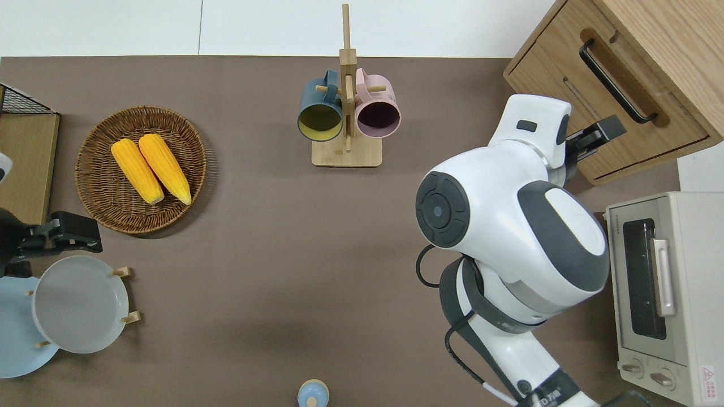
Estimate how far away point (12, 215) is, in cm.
41.1
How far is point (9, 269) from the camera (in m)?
0.481
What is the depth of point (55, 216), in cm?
43.0
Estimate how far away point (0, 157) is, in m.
0.358
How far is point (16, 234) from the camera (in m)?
0.403
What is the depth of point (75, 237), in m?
0.449
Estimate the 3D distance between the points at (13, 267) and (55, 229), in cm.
12.9
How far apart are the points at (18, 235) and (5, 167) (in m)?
0.082
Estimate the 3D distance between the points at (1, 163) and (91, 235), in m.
0.132
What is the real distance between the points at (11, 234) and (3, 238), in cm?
1.0
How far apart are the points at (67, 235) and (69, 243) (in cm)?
3.8
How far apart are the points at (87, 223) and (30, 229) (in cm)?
5.6
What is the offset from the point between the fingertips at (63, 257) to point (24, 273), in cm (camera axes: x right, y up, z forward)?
-3.7, -1.8, -1.7
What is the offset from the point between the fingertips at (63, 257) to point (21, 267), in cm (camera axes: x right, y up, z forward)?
-4.0, -1.0, -1.9
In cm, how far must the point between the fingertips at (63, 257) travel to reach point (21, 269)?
4.5
